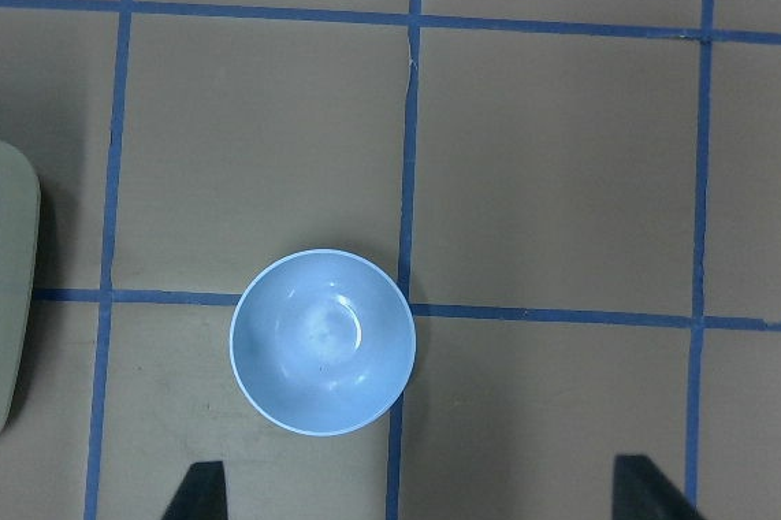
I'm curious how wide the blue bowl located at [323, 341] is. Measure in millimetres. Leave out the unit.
138

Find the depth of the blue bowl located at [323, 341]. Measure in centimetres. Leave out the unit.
50.5

